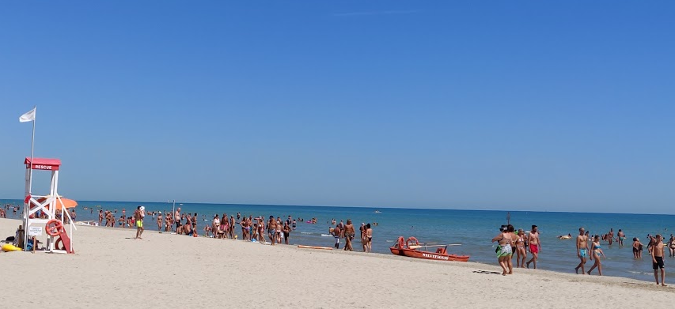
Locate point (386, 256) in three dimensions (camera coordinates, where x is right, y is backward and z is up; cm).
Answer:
(162, -2646, -355)

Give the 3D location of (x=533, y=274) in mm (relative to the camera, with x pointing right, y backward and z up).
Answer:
(5015, -20466, -3132)

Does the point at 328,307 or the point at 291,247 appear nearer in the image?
the point at 328,307

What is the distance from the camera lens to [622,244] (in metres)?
48.3

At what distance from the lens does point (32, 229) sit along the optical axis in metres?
18.3

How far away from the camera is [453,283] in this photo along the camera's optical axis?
16.5 metres

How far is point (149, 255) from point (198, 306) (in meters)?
9.68

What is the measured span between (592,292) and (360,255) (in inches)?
414

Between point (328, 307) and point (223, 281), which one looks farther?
point (223, 281)

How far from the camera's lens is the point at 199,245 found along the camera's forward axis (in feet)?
87.3

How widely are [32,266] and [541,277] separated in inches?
476

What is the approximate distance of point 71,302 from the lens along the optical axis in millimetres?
10517

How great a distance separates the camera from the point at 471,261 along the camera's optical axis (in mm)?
27753

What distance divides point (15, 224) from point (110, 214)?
39.0 feet

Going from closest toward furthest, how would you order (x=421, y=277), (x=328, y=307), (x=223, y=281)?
(x=328, y=307) → (x=223, y=281) → (x=421, y=277)

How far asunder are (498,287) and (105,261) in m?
8.87

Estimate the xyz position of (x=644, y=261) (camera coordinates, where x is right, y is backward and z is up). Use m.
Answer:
(12.77, -33.87, -4.50)

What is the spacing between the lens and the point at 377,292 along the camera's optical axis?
13776 mm

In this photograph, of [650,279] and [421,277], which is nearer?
[421,277]

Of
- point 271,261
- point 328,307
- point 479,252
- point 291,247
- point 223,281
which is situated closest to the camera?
point 328,307

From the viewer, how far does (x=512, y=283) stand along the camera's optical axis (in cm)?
1717

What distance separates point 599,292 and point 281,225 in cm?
2177

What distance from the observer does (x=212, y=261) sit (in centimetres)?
1944
